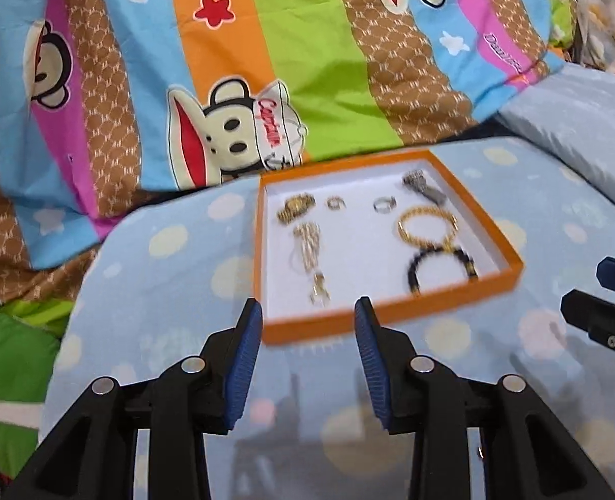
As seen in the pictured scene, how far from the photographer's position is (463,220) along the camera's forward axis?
28.7 centimetres

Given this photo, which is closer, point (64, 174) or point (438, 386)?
point (438, 386)

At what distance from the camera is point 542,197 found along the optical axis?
28.9 centimetres

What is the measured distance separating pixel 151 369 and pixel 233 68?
0.42 meters

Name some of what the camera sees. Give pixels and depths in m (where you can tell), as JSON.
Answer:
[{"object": "pale blue pillow", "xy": [612, 148]}, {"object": "black bead bracelet", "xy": [442, 268]}, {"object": "gold chain", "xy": [310, 250]}, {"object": "striped monkey-print quilt", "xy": [231, 46], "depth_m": 0.400}, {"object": "orange-rimmed tray", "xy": [388, 313], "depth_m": 0.209}, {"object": "gold bangle", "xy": [427, 224]}]

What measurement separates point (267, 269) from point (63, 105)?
51.9 cm

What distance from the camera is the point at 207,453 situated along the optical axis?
16.9 centimetres

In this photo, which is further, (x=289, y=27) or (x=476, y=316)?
(x=289, y=27)

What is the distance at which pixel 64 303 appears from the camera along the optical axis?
425 mm

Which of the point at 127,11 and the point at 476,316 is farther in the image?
the point at 127,11

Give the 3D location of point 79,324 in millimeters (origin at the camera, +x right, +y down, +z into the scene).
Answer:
(-242, 85, 262)

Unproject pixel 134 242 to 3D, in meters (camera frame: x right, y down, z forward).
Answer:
(-0.219, -0.006, 0.352)

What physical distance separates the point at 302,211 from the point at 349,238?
63 millimetres

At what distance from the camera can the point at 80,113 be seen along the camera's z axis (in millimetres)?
415

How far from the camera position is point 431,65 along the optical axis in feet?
1.47

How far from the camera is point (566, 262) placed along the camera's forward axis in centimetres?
22.1

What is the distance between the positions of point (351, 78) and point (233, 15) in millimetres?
223

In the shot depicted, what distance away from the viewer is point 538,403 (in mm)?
56
